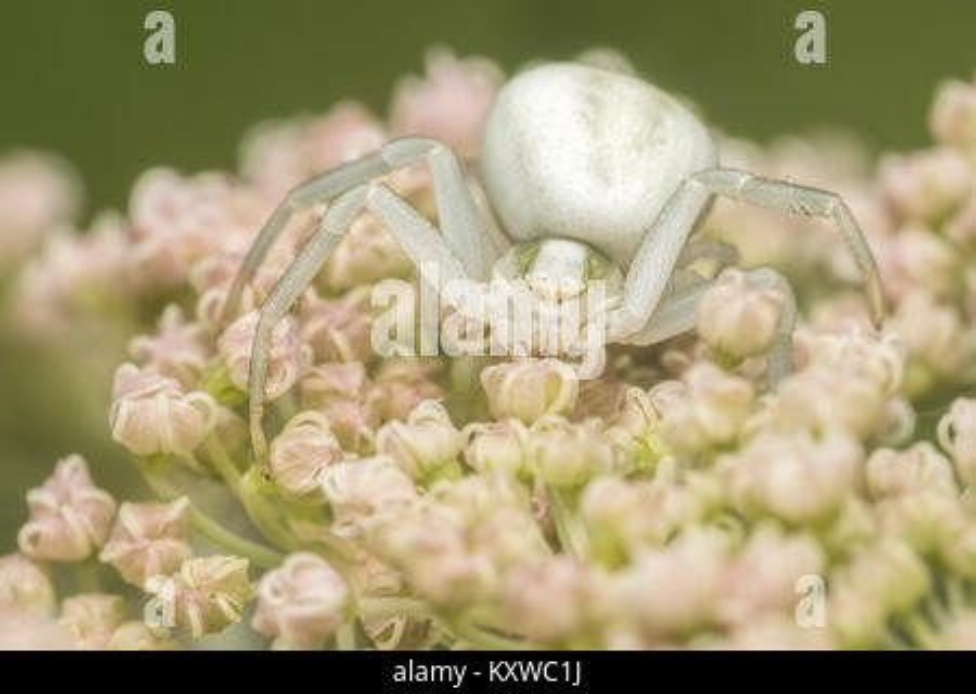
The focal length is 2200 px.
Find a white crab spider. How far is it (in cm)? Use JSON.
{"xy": [556, 213], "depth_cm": 6.2}
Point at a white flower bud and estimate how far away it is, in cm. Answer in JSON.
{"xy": [66, 515], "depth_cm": 6.1}
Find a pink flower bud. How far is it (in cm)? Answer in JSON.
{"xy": [792, 476], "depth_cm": 5.2}
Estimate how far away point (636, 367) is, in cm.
6.3
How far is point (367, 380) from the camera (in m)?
0.061
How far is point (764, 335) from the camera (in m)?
0.058
